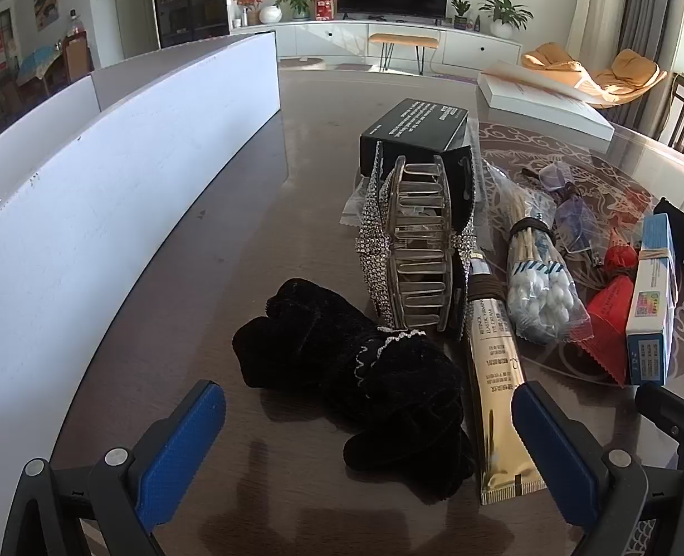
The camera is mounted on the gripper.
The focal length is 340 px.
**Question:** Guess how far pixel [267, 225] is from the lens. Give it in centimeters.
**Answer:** 22.3 centimeters

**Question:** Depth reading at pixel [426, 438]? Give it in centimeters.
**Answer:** 10.7 centimeters

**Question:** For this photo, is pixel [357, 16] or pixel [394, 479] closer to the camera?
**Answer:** pixel [394, 479]

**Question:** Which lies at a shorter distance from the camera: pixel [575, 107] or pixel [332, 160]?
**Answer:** pixel [332, 160]

